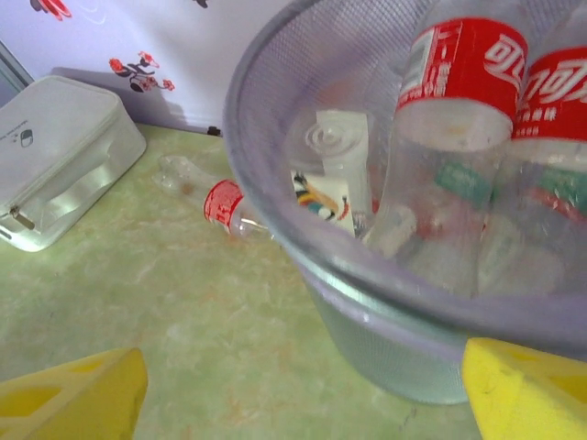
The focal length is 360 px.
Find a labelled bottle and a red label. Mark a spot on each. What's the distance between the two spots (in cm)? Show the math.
Labelled bottle: pixel (459, 95), depth: about 17.7 cm
Red label: pixel (470, 59), depth: about 17.8 cm
Gap in the image plane: about 2.0 cm
Depth gap = 17.8 - 17.7 = 0.1 cm
Straight-line distance = sqrt(gap in the image plane^2 + depth gap^2) = sqrt(2.0^2 + 0.1^2) = 2.0 cm
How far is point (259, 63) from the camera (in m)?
0.206
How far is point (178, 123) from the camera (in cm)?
62.7
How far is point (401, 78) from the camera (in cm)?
28.8
